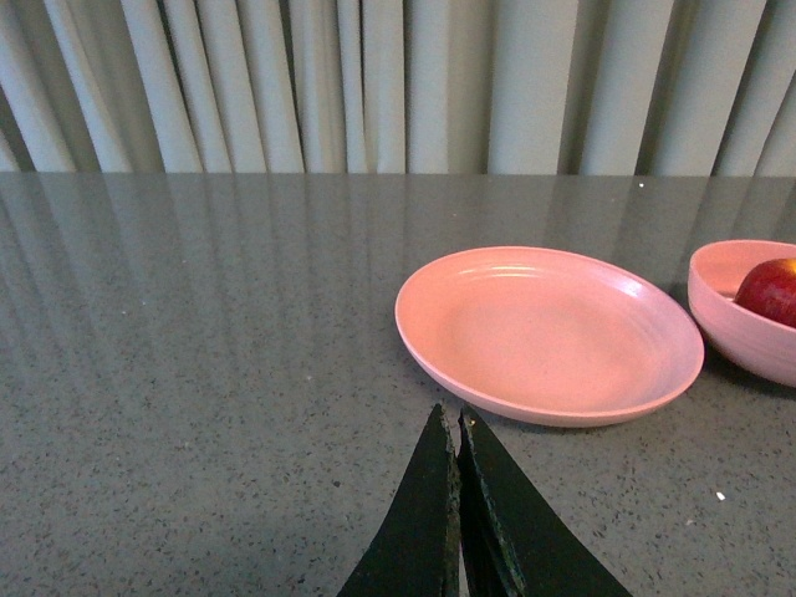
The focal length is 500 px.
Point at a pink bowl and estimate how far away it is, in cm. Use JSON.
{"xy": [761, 345], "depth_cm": 27.8}
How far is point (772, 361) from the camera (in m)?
0.279
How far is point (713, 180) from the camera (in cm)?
66.7
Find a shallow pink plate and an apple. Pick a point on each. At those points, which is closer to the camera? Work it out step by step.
Shallow pink plate: pixel (545, 336), depth ≈ 34.4 cm
Apple: pixel (766, 292), depth ≈ 30.3 cm
Comparison: 30.3 < 34.4
Closer to the camera: apple
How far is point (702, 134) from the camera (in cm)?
64.9
